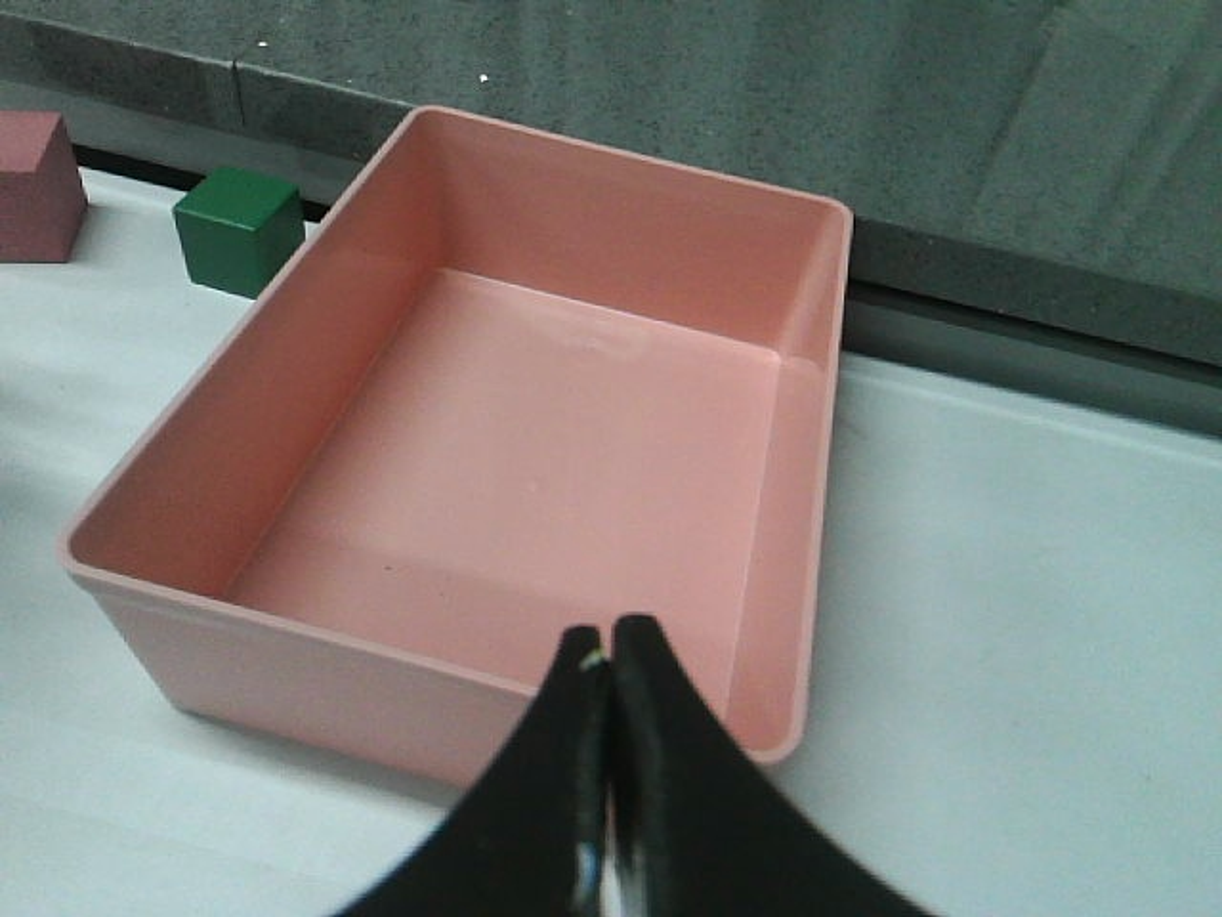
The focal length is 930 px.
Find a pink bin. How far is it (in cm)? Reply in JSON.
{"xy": [520, 405], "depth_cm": 49.0}
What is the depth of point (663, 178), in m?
0.490
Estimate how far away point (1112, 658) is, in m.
0.430
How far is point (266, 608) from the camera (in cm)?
38.8
